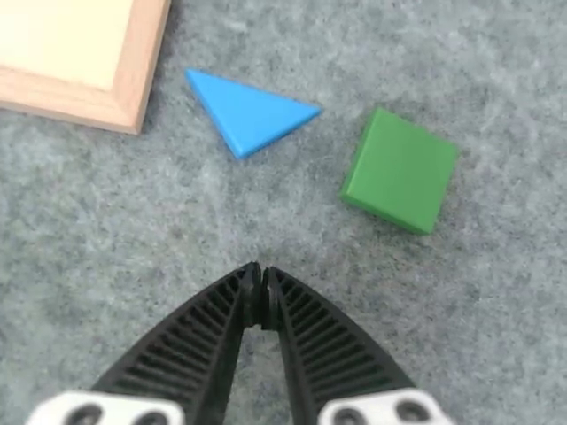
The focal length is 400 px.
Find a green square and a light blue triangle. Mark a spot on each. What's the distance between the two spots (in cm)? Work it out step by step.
Green square: at (400, 169), depth ≈ 14.4 cm
Light blue triangle: at (250, 116), depth ≈ 13.7 cm
Difference across the image ≈ 5.6 cm
Depth difference = 14.4 - 13.7 = 0.7 cm
Distance = sqrt(difference across the image^2 + depth difference^2) = sqrt(5.6^2 + 0.7^2) = 5.6 cm
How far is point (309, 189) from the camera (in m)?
0.147
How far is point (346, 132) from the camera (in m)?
0.153
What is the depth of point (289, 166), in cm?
14.7
